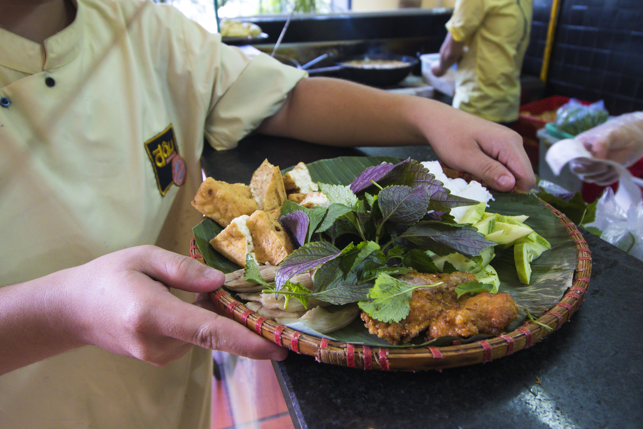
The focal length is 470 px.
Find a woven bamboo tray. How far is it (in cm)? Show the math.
Position in the image: (418, 354)
Edges: (228, 316), (582, 300)
Size in pixels = sqrt((582 - 228)^2 + (316 - 300)^2) = 354 px
True size: about 31.6 cm
Distance = focal length * true size / size in pixels = 470 * 31.6 / 354 = 42.0 cm
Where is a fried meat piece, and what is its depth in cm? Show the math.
Position in the image: (420, 306)
Edges: (379, 337), (468, 273)
Size in pixels = sqrt((468 - 379)^2 + (337 - 273)^2) = 110 px
True size: about 10.9 cm
Distance = focal length * true size / size in pixels = 470 * 10.9 / 110 = 46.6 cm
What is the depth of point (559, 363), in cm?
45.1
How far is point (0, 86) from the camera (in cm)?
60.9
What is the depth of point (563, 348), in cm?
46.6
